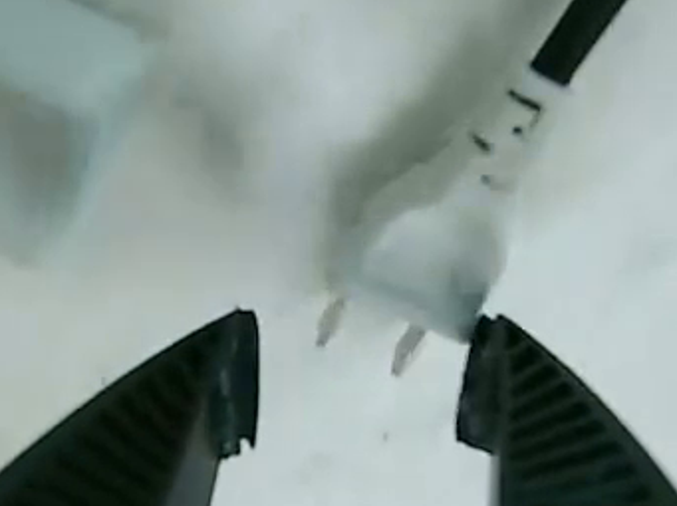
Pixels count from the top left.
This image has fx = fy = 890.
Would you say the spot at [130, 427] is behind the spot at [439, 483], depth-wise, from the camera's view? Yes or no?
no
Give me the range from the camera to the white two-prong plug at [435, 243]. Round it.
approximately 12 centimetres
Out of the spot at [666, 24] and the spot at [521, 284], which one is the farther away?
the spot at [521, 284]
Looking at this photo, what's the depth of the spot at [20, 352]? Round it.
approximately 15 centimetres
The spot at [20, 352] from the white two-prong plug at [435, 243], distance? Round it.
approximately 8 centimetres
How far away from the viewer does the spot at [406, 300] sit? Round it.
approximately 12 centimetres
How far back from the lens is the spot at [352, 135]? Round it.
approximately 12 centimetres
